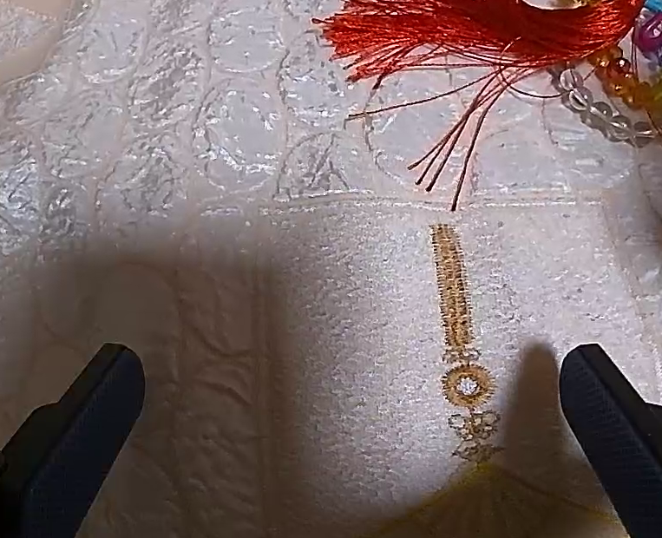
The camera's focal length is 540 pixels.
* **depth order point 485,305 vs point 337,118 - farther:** point 337,118
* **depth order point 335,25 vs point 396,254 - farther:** point 335,25
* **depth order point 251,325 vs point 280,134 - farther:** point 280,134
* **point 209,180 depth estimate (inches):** 6
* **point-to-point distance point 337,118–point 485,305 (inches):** 3
